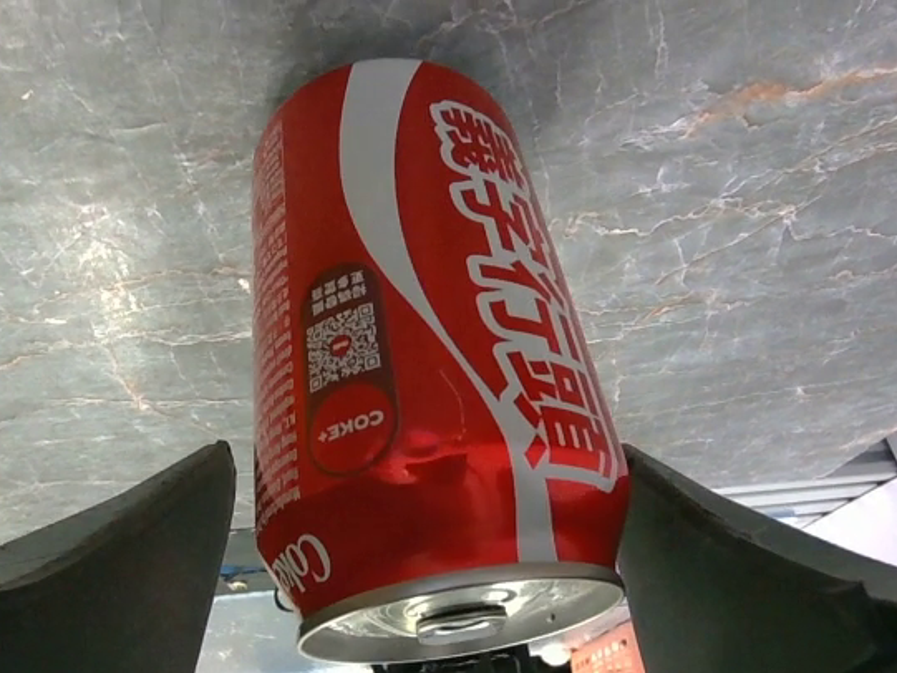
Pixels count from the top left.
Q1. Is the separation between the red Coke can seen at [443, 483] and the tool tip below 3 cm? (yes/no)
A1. No

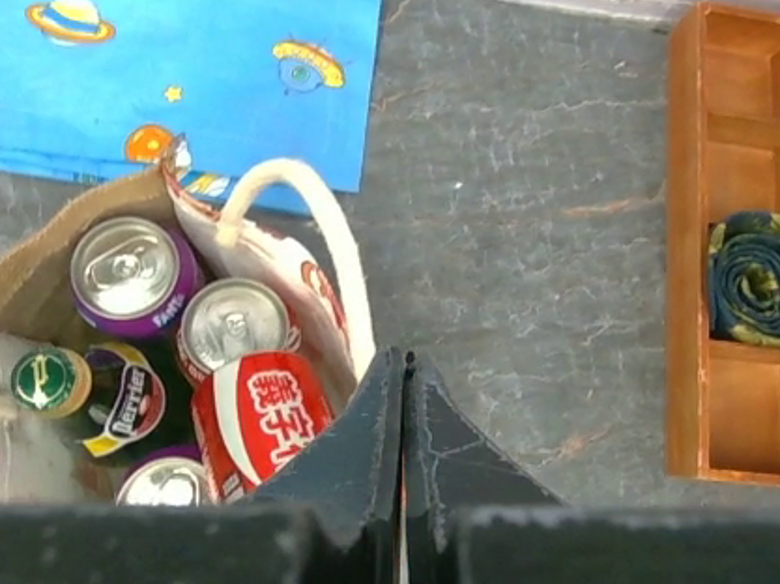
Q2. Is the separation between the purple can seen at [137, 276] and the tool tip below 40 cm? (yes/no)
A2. Yes

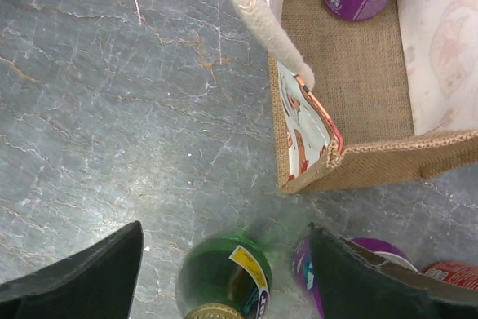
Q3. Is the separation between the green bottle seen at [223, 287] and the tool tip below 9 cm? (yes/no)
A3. Yes

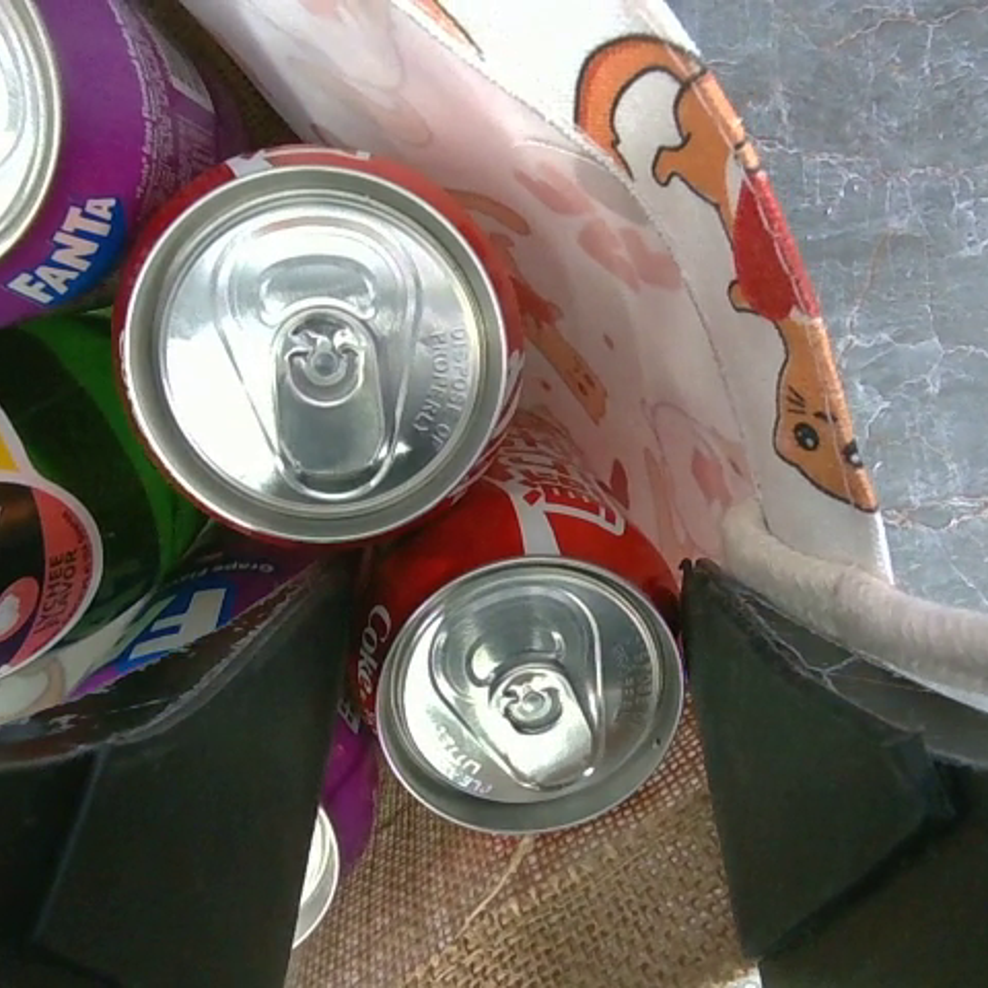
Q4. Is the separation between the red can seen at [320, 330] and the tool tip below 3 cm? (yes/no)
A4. No

